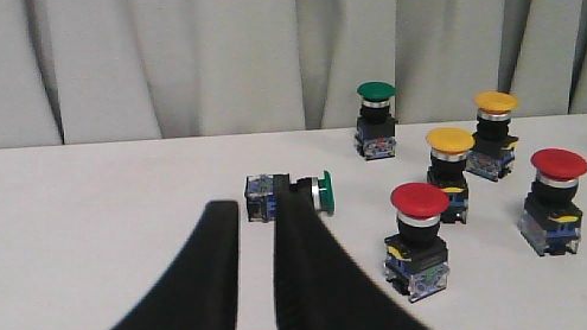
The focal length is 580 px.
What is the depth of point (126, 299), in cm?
44.3
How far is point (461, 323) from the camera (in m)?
0.40
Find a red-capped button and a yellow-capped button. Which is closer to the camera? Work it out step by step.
Red-capped button: pixel (419, 200), depth ≈ 39.9 cm
Yellow-capped button: pixel (451, 140), depth ≈ 47.8 cm
Comparison: 39.9 < 47.8
Answer: red-capped button
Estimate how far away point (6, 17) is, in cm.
61.1
